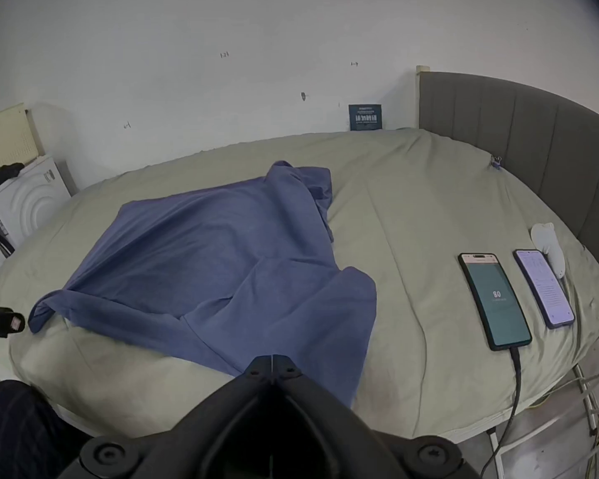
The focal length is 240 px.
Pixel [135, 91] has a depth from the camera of 90.6 cm.
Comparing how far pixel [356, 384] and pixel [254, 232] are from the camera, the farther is pixel [254, 232].
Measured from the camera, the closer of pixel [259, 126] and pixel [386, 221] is pixel [386, 221].
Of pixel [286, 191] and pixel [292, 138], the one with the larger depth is pixel [292, 138].
